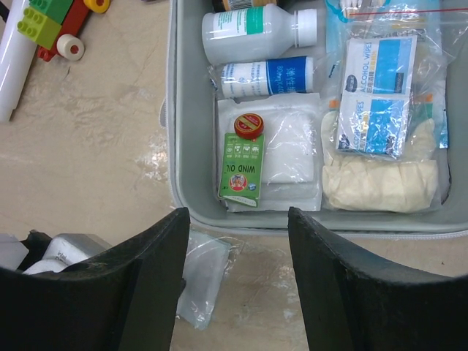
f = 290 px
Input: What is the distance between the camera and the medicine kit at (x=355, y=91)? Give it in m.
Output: about 0.23 m
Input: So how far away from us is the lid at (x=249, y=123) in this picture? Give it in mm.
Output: about 248 mm
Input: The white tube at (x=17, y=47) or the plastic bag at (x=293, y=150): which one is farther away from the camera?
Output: the white tube
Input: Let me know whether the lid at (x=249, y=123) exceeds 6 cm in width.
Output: no
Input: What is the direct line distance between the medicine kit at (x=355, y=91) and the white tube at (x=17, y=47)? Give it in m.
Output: about 0.39 m
